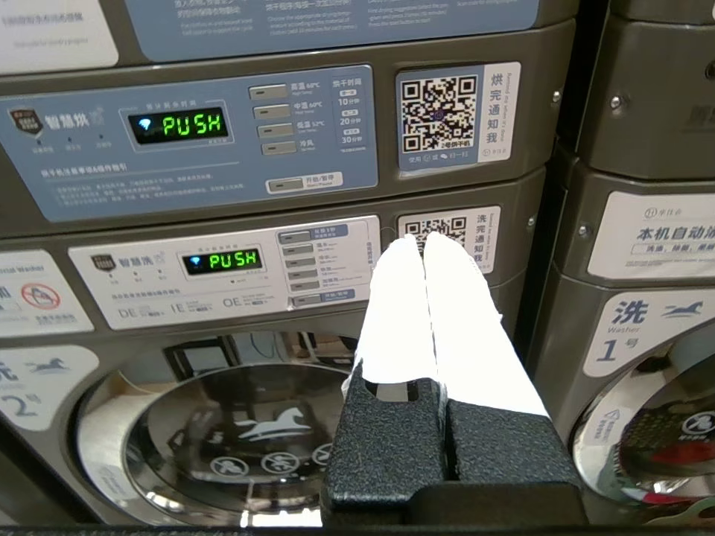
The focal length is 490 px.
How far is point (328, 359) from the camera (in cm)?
58.2
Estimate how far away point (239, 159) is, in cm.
39.0
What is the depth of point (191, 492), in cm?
74.1
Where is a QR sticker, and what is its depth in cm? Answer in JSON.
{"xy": [437, 99], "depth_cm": 38.7}
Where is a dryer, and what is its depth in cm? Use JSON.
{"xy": [693, 371], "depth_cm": 63.6}
